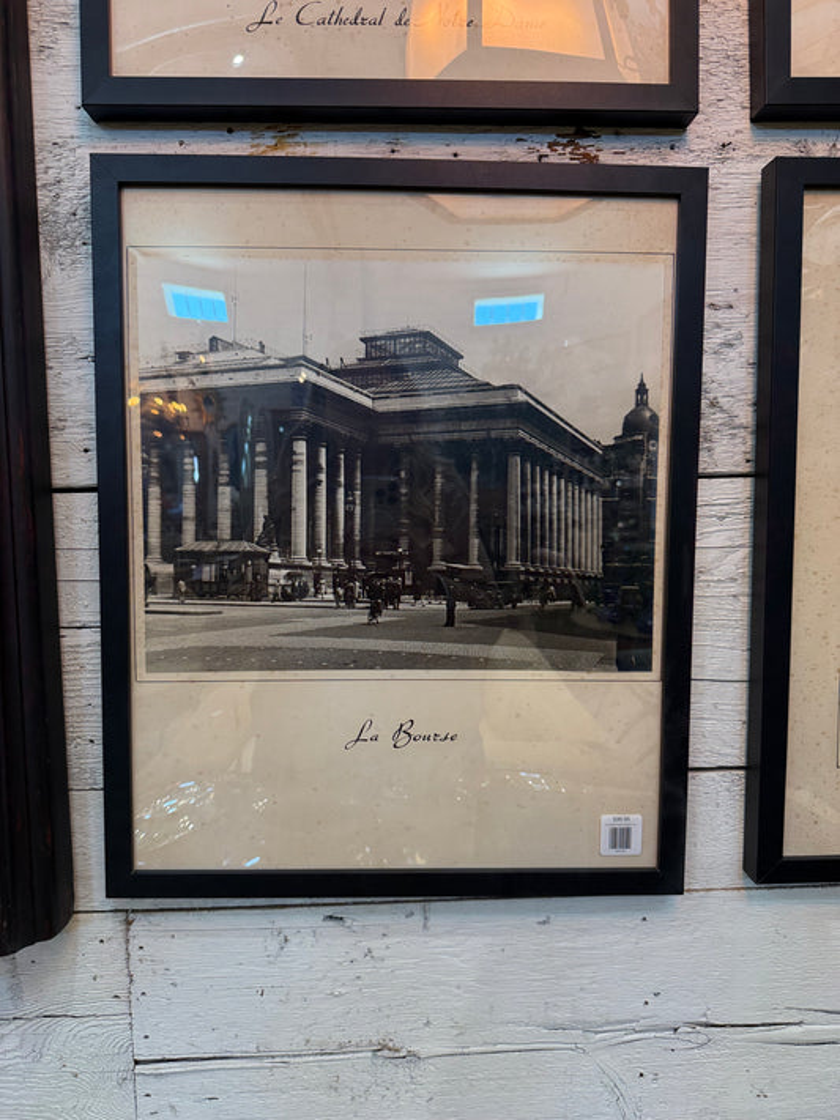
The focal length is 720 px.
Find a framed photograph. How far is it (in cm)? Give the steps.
Location: (396, 520)
Edge pixels: (396, 161), (396, 892)
Span in the image = 892 − 161 = 731 px
Real span ≈ 52.0 cm
Distance = focal length × real span ÷ span in the image = 720 × 52.0 ÷ 731 = 51.2 cm
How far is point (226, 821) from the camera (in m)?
0.517
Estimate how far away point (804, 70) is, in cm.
49.8
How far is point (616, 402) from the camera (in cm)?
51.3
